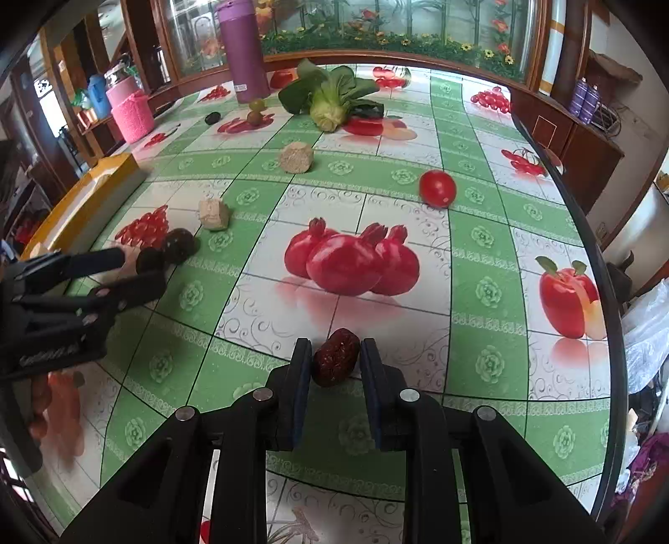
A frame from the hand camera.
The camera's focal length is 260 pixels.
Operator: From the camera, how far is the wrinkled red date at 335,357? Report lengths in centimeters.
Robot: 11.7 cm
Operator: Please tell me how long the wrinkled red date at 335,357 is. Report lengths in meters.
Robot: 0.030 m
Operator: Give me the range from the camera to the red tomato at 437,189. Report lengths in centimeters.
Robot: 17.1 cm
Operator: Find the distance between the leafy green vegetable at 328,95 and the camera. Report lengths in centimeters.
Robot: 24.5 cm
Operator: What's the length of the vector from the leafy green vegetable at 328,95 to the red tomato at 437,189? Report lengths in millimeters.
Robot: 185 mm
